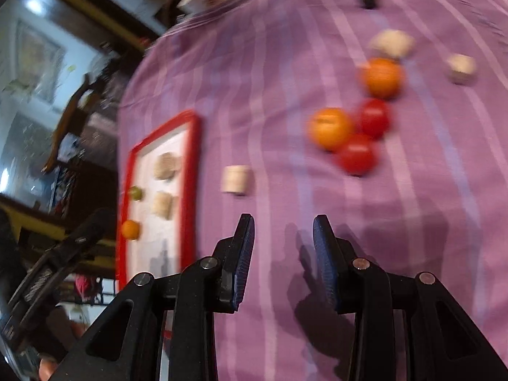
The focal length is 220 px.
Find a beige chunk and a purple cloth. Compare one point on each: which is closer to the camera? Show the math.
Beige chunk: at (236, 179), depth ≈ 20.9 cm
Purple cloth: at (467, 202), depth ≈ 11.4 cm
Comparison: 11.4 < 20.9
Closer to the camera: purple cloth
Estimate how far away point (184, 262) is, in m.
0.20
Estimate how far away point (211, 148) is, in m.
0.27
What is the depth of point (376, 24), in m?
0.20
